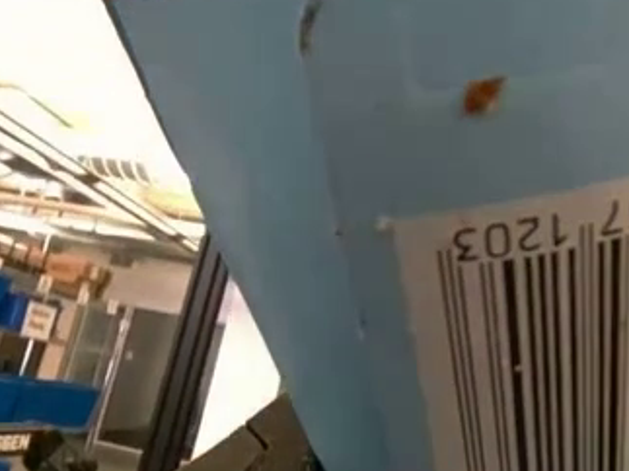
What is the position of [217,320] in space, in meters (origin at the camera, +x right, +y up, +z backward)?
(-0.117, -0.105, -0.789)

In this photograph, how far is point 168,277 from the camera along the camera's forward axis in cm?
463.3

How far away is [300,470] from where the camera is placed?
0.210 ft

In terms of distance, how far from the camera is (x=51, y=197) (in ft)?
14.570

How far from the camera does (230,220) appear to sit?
0.059 m

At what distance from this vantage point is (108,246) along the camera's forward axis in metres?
4.601

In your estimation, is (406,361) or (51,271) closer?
(406,361)

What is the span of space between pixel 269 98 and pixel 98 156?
4.427 meters

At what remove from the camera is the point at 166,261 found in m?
4.691

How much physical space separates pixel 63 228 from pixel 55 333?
706mm

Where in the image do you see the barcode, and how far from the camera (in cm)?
[581, 357], 5.4 cm

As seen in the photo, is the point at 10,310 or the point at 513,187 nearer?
the point at 513,187

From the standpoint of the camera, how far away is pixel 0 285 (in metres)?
3.984

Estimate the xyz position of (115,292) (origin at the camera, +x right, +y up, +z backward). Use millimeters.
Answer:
(-1382, -412, -4616)

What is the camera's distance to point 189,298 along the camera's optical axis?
78.7cm

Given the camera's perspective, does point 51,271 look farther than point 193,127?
Yes

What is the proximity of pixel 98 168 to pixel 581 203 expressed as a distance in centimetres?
450.1

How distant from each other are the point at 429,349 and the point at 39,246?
186.85 inches
